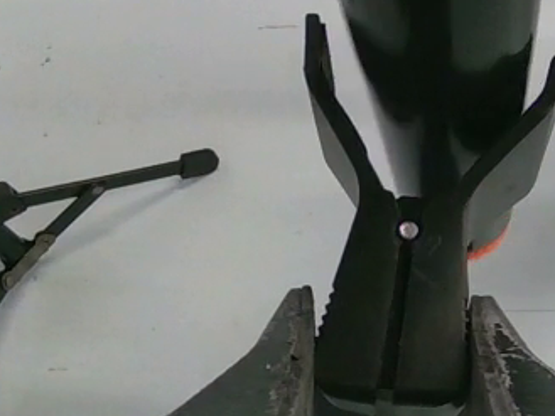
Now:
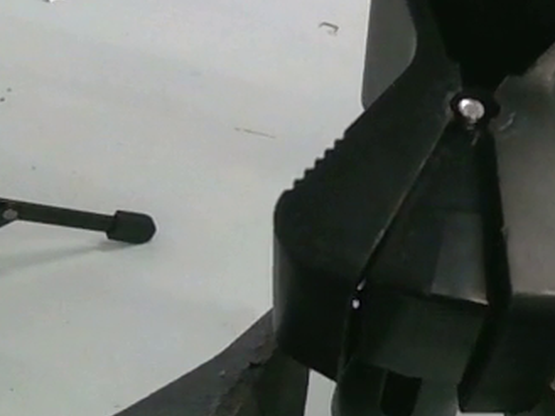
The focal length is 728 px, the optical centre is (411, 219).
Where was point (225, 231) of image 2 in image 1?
[277, 140]
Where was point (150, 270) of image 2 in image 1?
[227, 192]
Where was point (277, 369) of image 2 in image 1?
on the gripper
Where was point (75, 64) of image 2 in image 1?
[95, 0]
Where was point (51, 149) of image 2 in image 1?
[106, 99]
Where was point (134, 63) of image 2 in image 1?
out of view
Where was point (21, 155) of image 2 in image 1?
[84, 113]
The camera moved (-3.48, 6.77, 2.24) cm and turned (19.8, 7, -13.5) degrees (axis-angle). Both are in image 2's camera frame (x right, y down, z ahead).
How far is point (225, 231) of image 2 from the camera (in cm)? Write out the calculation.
In image 1: (277, 140)
Lens distortion: small
With the camera's turn undone = (277, 140) rotated by (-19.8, -7, 13.5) degrees = (173, 353)
Parallax in y = 353 − 231 = 122 px
Pixels from centre = 353 − 219 = 134 px
Depth = (focal length × move down − pixels from centre × move ahead) ÷ parallax = (728 × 6.77 − 134 × 2.24) ÷ 122 = (4928.56 − 300.16) ÷ 122 = 4628.4 ÷ 122 = 37.9 cm
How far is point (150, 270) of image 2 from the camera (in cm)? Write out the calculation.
In image 1: (227, 192)
Lens distortion: small
With the camera's turn undone = (227, 192) rotated by (-19.8, -7, 13.5) degrees = (101, 395)
Parallax in y = 395 − 270 = 125 px
Pixels from centre = 395 − 219 = 176 px
Depth = (focal length × move down − pixels from centre × move ahead) ÷ parallax = (728 × 6.77 − 176 × 2.24) ÷ 125 = (4928.56 − 394.24) ÷ 125 = 4534.32 ÷ 125 = 36.3 cm
